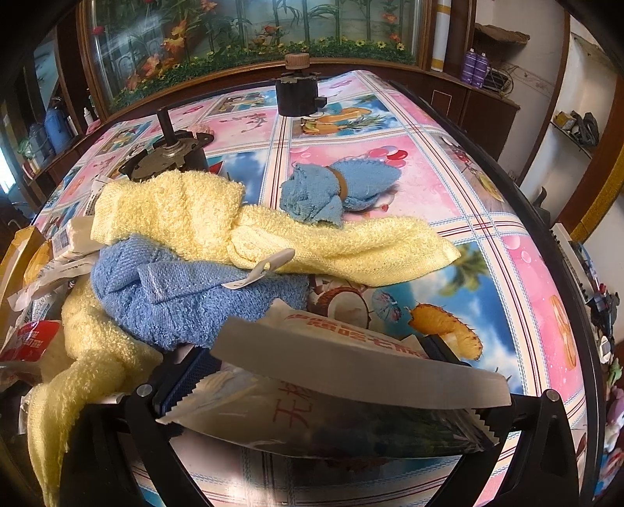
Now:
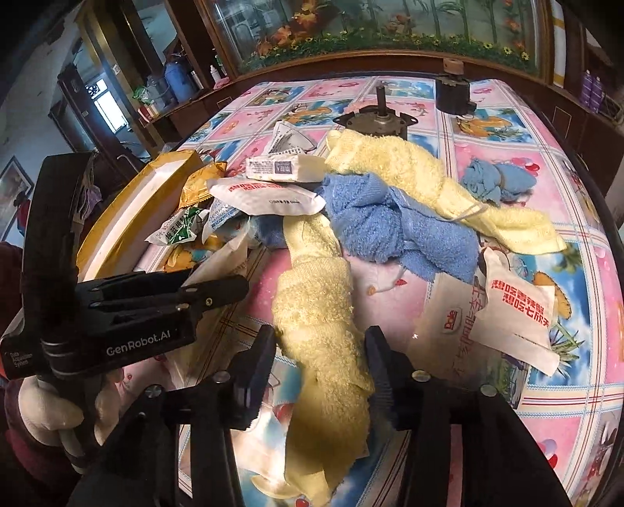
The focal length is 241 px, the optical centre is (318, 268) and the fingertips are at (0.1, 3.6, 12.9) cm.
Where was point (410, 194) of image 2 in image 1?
[187, 251]
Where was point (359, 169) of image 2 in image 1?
[123, 234]
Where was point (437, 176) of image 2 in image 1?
[224, 210]
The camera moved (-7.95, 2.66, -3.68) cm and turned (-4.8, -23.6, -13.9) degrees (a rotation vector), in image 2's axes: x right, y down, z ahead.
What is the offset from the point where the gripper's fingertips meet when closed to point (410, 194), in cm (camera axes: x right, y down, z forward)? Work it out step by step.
Match in image 1: (187, 251)
Lens distortion: too large to triangulate
Depth by eye: about 15.8 cm
Right of the camera: about 6.6 cm
Down from the camera: about -5.3 cm
From the fingertips = (right, down, depth) - fingertips = (6.6, -5.3, 15.8) - (0.1, 3.6, 12.9) = (6.5, -8.9, 2.9) cm
Between the fingers? no
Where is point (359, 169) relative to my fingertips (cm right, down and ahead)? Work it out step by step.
Match in image 1: (123, 234)
Lens distortion: too large to triangulate
Depth by eye: about 15.7 cm
Right of the camera: about 2.9 cm
Down from the camera: about -6.9 cm
From the fingertips = (right, down, depth) - fingertips = (2.9, -6.9, 15.7) - (0.1, 3.6, 12.9) = (2.8, -10.5, 2.8) cm
Between the fingers? no
